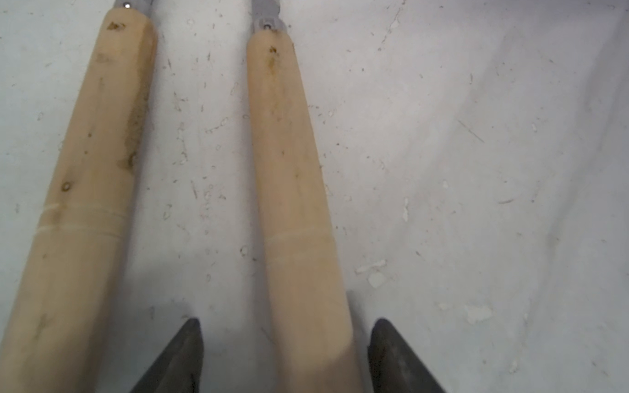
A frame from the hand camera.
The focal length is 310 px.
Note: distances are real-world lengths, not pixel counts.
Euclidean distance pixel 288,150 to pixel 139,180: 60 mm
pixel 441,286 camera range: 118 mm
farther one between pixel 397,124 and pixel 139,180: pixel 397,124
